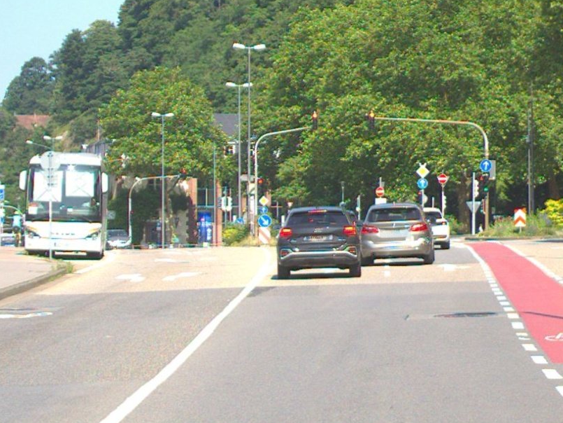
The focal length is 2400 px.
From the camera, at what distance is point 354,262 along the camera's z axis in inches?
1958

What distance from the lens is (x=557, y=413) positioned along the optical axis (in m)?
17.7

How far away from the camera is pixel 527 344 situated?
2582cm

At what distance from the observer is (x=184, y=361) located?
24357 millimetres

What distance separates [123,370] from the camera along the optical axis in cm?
2333

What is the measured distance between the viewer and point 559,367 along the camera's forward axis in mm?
22796

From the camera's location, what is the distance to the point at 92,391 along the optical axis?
2013cm

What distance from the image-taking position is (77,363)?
24643 millimetres

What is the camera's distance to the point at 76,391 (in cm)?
2036
